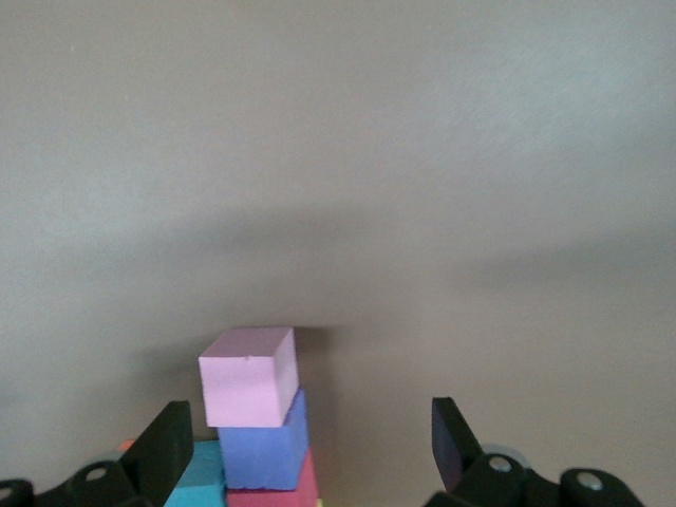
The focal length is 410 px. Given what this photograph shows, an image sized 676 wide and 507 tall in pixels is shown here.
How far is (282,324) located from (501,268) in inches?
7.58

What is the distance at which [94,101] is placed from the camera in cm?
34.3

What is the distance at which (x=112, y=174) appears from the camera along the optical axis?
0.354m

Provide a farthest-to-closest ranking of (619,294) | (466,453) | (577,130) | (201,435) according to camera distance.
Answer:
(201,435) > (619,294) > (577,130) > (466,453)

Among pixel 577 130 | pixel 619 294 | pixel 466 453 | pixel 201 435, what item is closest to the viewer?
pixel 466 453

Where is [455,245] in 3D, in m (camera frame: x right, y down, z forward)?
(0.094, -0.008, 0.334)

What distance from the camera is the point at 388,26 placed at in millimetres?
307

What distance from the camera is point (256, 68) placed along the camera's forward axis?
32.4 centimetres

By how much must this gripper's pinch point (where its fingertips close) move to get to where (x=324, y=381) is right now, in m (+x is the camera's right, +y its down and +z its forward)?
(-0.004, 0.055, 0.207)

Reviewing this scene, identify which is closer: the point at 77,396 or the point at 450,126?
the point at 450,126

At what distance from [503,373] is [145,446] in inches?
12.18

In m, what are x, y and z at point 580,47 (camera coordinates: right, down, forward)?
(0.175, -0.152, 0.296)

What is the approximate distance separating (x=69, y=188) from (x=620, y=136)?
457 mm

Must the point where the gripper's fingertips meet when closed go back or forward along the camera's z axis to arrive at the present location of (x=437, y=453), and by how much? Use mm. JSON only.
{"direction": "back", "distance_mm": 22}

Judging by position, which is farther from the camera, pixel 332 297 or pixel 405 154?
pixel 332 297

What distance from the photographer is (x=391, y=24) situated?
30.7cm

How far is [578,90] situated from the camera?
11.87 inches

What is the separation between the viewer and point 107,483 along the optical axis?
0.099 metres

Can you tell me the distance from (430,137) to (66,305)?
0.366m

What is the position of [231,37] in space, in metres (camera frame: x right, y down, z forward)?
(-0.086, -0.172, 0.321)

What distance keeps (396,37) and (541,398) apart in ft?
1.052

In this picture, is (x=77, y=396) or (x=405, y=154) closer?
(x=405, y=154)

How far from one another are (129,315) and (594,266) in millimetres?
407

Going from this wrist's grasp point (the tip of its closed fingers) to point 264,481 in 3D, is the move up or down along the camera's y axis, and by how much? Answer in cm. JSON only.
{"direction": "down", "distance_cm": 12.3}

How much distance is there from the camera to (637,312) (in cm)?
32.8

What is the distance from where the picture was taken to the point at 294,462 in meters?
0.324

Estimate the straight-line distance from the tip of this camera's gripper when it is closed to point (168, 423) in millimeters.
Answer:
56
